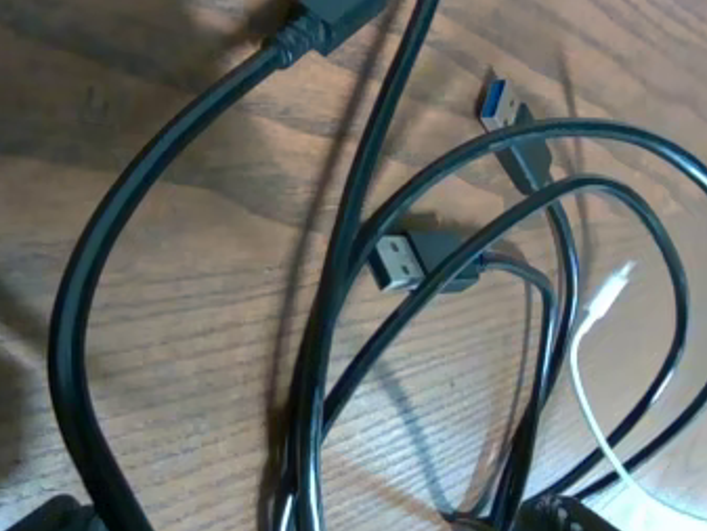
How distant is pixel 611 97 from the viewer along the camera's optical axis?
0.851 feet

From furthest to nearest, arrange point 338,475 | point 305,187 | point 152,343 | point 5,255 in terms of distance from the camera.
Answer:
1. point 338,475
2. point 305,187
3. point 152,343
4. point 5,255

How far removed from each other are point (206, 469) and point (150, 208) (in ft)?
0.174

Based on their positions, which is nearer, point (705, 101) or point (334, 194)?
point (334, 194)

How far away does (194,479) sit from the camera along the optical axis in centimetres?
12.7

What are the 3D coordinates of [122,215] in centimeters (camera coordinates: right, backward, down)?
(-3.4, -9.8, -0.7)

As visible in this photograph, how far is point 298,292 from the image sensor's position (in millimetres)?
142

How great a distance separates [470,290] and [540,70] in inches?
2.73

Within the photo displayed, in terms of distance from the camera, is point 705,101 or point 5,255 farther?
point 705,101

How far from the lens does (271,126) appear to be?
0.127m

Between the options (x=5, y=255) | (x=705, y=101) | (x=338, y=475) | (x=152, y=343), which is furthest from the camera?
(x=705, y=101)

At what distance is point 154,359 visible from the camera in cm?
11.5

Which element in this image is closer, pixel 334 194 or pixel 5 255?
pixel 5 255

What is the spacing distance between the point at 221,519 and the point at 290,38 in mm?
94

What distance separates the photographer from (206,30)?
4.40 inches

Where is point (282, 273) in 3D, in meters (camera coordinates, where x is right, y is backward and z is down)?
(-0.015, -0.136, 0.002)

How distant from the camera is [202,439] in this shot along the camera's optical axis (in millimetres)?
127

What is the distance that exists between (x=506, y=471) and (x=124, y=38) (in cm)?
20.1

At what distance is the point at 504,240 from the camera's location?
21.1 cm

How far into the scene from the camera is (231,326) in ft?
0.420

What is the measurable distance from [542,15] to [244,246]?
0.417 ft

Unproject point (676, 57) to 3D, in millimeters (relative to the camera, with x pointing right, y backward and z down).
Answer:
(142, -312, -91)

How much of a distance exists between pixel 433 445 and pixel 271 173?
108 mm
